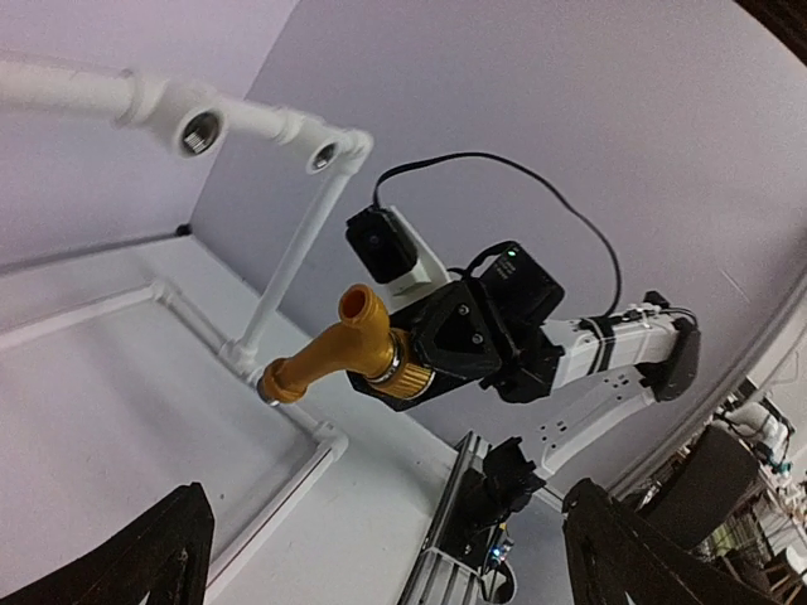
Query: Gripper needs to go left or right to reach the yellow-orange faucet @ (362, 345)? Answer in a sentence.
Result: Aligning the TCP with the yellow-orange faucet @ (362, 345) requires a shift to the left.
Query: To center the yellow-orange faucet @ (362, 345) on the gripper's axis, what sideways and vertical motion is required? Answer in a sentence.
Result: To line the gripper up with the yellow-orange faucet @ (362, 345) in its own frame, it should move 0.015m to the left and 0.025m down.
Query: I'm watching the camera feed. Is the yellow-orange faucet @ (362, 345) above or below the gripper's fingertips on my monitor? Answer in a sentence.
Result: The yellow-orange faucet @ (362, 345) appears above the gripper's fingertips in the picture.
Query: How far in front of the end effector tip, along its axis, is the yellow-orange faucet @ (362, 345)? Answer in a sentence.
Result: The fingertips would come level with the yellow-orange faucet @ (362, 345) after a forward move of 0.114m.
